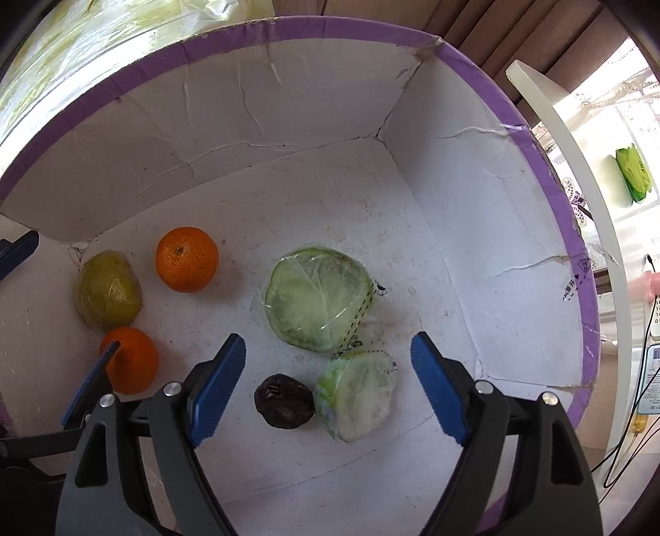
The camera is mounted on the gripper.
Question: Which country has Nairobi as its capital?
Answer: Kenya

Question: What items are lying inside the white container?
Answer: Two oranges, a yellowish-green fruit, a dark wrinkled item and two pale green wrapped items

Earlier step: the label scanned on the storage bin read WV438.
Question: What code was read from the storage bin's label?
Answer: WV438

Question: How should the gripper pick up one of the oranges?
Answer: Close the fingers gently around its sides so the fruit isn't squashed.

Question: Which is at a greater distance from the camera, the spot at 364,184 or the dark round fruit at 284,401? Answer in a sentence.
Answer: Of the two, the spot at 364,184 and the dark round fruit at 284,401, the farther is the spot at 364,184.

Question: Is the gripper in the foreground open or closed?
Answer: The gripper is open, with its blue-tipped fingers apart.

